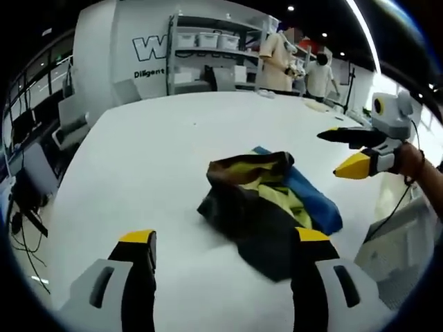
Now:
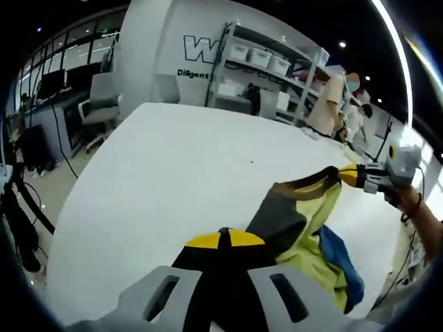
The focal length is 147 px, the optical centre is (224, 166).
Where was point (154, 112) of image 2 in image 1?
[117, 115]
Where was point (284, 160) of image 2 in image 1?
[236, 119]
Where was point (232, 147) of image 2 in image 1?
[184, 121]
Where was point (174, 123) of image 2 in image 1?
[134, 118]
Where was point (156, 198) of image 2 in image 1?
[120, 170]
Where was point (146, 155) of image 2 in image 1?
[112, 146]
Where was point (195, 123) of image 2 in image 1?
[153, 112]
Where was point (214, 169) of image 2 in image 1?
[166, 139]
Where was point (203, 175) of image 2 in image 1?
[157, 145]
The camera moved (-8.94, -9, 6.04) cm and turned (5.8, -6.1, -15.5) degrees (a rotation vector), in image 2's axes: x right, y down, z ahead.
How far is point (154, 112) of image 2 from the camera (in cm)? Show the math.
In image 1: (117, 115)
Lens distortion: too large to triangulate
Depth ≈ 74.2 cm
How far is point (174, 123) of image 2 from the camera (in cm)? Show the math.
In image 1: (134, 118)
Lens distortion: too large to triangulate
Depth ≈ 64.9 cm
